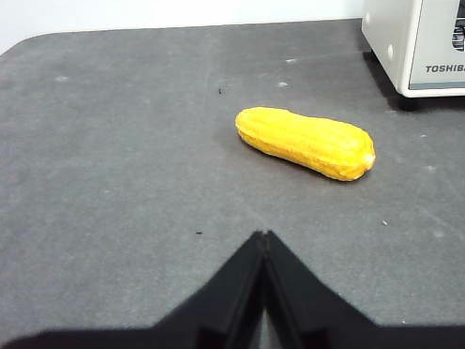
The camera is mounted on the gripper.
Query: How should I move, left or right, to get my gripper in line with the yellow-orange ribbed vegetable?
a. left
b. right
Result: b.
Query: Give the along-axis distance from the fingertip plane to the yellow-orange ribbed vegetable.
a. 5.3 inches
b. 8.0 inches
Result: b.
